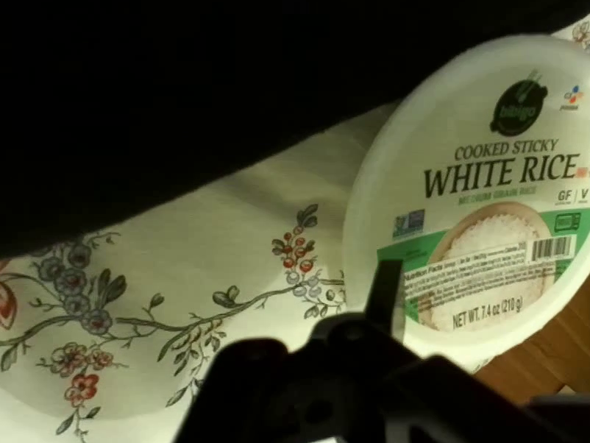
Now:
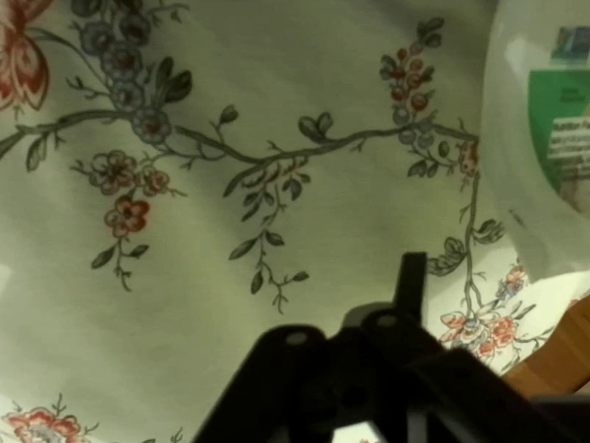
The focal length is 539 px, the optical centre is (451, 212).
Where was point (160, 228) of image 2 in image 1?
[108, 392]
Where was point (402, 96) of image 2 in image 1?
[292, 264]
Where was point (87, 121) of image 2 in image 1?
[46, 327]
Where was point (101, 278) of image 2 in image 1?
[64, 440]
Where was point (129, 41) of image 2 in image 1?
[75, 267]
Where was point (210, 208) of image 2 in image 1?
[147, 372]
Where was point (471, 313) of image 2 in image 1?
hidden
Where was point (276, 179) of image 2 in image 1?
[198, 338]
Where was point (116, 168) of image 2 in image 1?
[71, 355]
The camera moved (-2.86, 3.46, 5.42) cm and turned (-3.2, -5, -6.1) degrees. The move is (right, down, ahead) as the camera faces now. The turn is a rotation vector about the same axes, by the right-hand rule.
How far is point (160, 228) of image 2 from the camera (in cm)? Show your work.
Same point in image 1: (108, 392)
Lens distortion: small
Without the rotation = (108, 392) rotated by (3.2, 5, 6.1) degrees = (161, 319)
Shift in y = 319 - 228 = 91 px
Pixels from centre = 319 - 212 = 107 px
Depth = (focal length · move down - pixels from centre · move ahead) / shift = (539 · 3.46 - 107 · 5.42) / 91 = (1864.94 - 579.94) / 91 = 1285 / 91 = 14.1 cm
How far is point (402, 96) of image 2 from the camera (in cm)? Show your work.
Same point in image 1: (292, 264)
Lens distortion: small
Without the rotation = (292, 264) rotated by (3.2, 5, 6.1) degrees = (339, 219)
Shift in y = 219 - 96 = 123 px
Pixels from centre = 219 - 212 = 7 px
Depth = (focal length · move down - pixels from centre · move ahead) / shift = (539 · 3.46 - 7 · 5.42) / 123 = (1864.94 - 37.94) / 123 = 1827 / 123 = 14.9 cm
